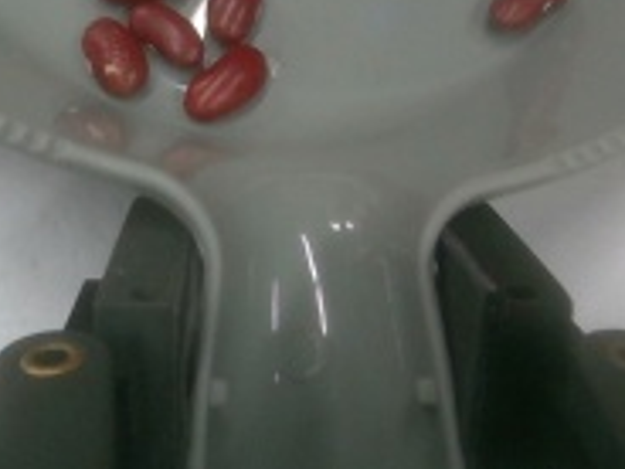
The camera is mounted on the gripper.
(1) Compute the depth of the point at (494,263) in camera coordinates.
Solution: 3.2 in
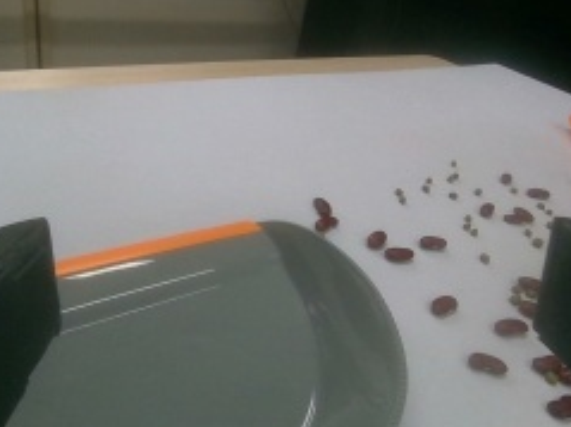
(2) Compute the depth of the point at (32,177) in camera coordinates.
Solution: 11.0 in
